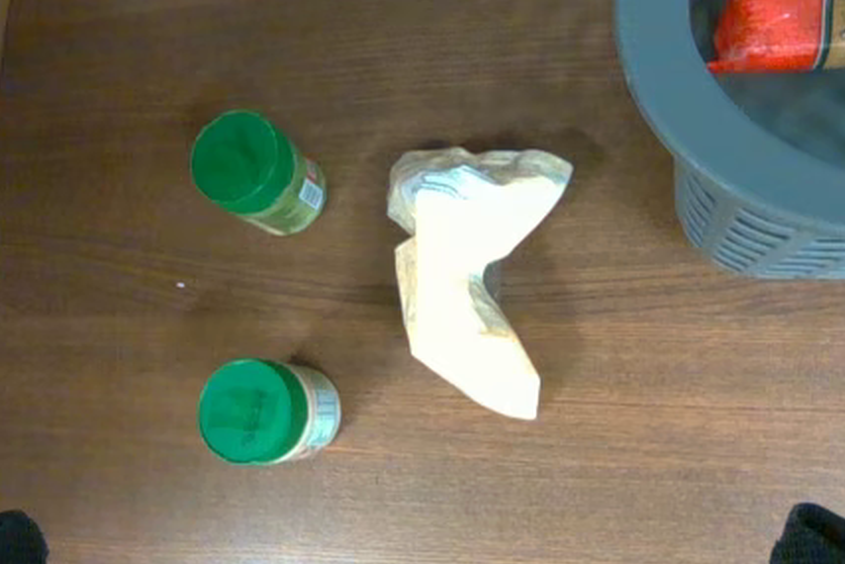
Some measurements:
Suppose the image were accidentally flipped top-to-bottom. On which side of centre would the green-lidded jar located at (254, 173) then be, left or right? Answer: left
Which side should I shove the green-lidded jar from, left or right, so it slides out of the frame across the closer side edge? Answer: right
